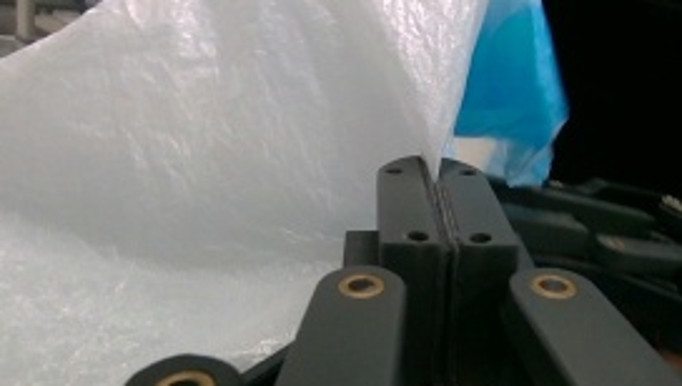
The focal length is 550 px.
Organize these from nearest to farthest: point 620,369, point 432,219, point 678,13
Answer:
1. point 620,369
2. point 432,219
3. point 678,13

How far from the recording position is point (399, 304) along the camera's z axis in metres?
0.07

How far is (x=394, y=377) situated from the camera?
60 millimetres

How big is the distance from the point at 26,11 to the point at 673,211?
6.829 feet

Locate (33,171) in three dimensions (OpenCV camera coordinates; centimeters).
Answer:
(-9.3, -0.6, 17.5)

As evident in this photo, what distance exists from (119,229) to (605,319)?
5.72 inches

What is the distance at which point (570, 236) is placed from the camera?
6.29 inches

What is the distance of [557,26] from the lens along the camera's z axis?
3.644ft

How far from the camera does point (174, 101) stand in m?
0.17

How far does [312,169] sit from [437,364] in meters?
0.08

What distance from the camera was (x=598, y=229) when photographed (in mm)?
174

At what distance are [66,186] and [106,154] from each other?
0.054 feet

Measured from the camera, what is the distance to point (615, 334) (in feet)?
0.21

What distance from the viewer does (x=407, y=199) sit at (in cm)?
10.2

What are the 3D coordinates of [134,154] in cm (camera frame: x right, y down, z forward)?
(-6.1, -1.1, 16.9)

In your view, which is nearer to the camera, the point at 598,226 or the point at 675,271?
the point at 675,271

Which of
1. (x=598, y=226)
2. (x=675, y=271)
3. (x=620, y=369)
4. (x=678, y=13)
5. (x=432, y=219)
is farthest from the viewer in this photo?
(x=678, y=13)

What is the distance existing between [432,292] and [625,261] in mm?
98

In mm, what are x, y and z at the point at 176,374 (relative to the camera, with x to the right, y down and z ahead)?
(-18, 20, 62)

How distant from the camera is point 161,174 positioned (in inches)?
6.61

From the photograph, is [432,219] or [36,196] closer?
[432,219]

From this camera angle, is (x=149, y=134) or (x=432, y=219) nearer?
(x=432, y=219)
